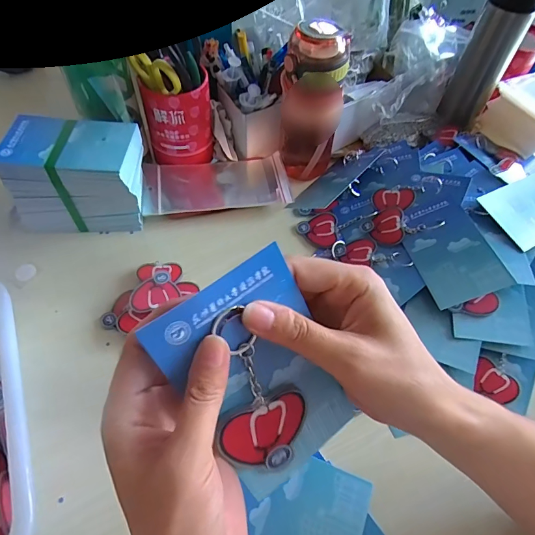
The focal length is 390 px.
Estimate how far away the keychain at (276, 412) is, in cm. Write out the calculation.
Edge pixels: (242, 306), (252, 466)
Physical size ≈ 8.5 cm
Size in pixels = √((252 - 242)² + (466 - 306)²) = 160 px
Depth = focal length × physical size / size in pixels = 390 × 8.5 / 160 = 20.7 cm
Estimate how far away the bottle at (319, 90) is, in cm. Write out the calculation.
Edge pixels: (322, 19), (300, 180)
Physical size ≈ 21.5 cm
Size in pixels = √((322 - 300)² + (180 - 19)²) = 162 px
Depth = focal length × physical size / size in pixels = 390 × 21.5 / 162 = 51.8 cm
